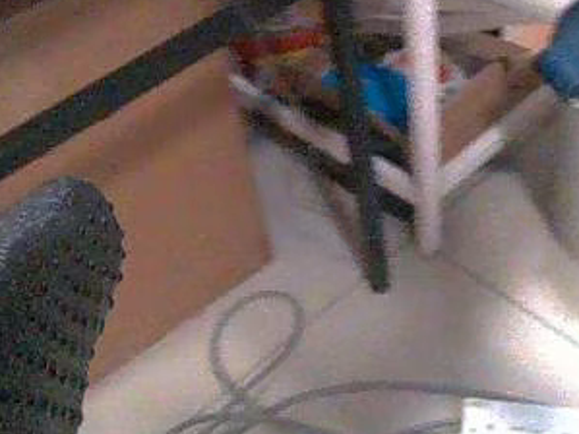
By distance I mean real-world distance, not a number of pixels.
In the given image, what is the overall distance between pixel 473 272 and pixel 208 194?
1.173ft

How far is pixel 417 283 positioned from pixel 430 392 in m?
0.151

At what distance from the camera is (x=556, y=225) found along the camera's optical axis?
1.018m

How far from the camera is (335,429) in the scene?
91.5 cm

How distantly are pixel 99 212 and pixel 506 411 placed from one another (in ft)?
2.720

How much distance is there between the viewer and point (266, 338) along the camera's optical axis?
1005 mm

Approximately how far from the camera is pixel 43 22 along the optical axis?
69.3 cm

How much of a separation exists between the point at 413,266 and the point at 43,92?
20.99 inches

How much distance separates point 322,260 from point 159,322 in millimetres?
230

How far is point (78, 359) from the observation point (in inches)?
3.53

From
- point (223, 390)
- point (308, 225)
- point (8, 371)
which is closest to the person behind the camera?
point (8, 371)

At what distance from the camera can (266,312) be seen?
1031 mm

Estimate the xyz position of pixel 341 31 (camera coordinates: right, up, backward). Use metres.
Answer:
(0.053, 0.189, -0.794)

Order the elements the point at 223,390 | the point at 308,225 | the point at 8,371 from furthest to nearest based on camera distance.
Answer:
the point at 308,225 > the point at 223,390 > the point at 8,371

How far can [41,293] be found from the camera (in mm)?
78

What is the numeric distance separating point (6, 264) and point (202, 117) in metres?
0.807

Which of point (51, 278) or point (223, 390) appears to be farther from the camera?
point (223, 390)

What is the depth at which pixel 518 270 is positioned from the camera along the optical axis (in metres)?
1.015

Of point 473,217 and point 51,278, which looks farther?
point 473,217

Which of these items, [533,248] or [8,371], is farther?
[533,248]

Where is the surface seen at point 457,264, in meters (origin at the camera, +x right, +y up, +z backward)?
(0.218, -0.061, -1.036)

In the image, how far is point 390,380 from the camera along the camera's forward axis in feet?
3.090

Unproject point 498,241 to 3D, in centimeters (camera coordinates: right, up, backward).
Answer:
(27.5, -3.1, -104.9)
